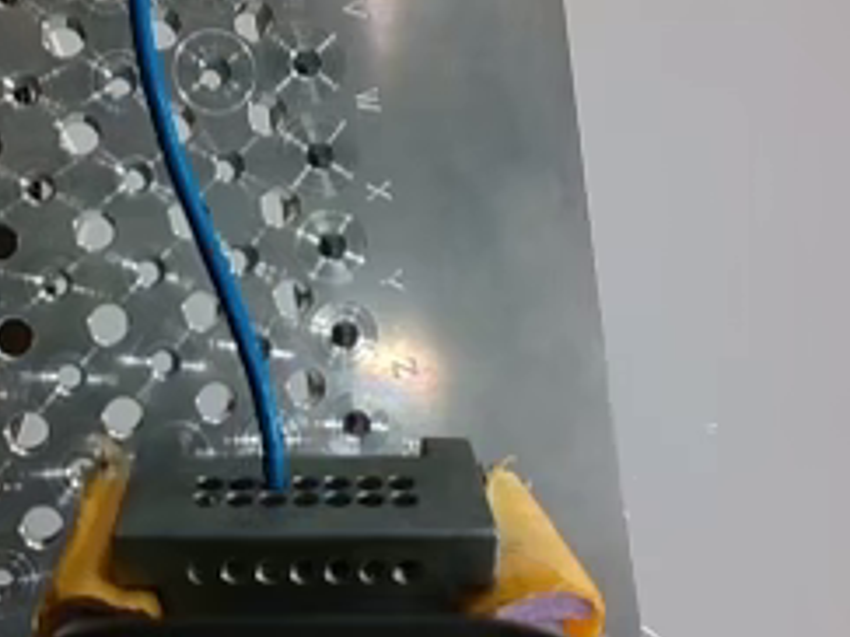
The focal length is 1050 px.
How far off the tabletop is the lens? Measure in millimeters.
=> 238 mm
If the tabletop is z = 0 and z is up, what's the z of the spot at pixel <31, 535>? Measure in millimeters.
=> 17 mm
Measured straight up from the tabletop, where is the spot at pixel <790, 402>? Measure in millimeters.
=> 0 mm
